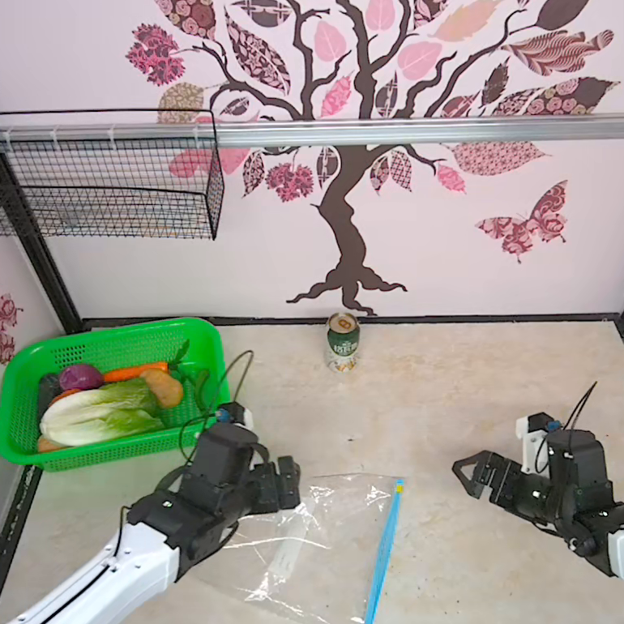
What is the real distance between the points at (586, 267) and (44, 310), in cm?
110.2
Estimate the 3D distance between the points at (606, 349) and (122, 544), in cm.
101.6
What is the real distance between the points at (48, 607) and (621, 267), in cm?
117.5
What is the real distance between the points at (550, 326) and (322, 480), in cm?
59.2
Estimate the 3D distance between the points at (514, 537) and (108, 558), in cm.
64.5
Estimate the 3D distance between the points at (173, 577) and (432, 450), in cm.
57.5
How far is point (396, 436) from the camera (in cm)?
105.4
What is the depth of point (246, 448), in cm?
65.5
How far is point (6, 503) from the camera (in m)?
1.036
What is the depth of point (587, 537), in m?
0.660
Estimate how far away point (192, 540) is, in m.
0.590
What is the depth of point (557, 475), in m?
0.728
